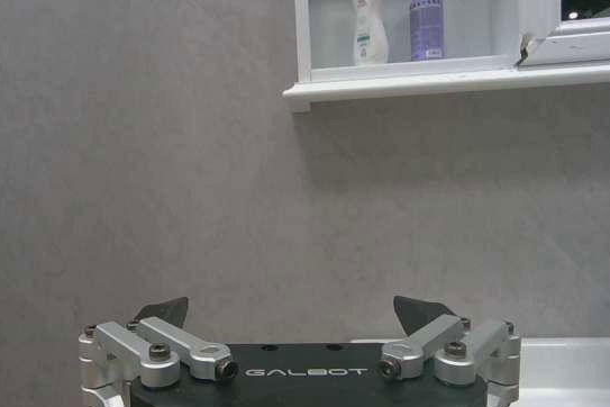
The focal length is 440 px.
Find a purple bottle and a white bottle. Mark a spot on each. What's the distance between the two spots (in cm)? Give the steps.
Purple bottle: at (425, 19), depth ≈ 59.3 cm
White bottle: at (367, 12), depth ≈ 58.3 cm
Gap in the image plane ≈ 8.0 cm
Depth gap = 59.3 − 58.3 = 1.0 cm
Straight-line distance = √(gap in the image plane² + depth gap²) = √(8.0² + 1.0²) = 8.1 cm
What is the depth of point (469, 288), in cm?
67.5
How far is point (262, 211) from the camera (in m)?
0.709
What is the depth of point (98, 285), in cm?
75.7
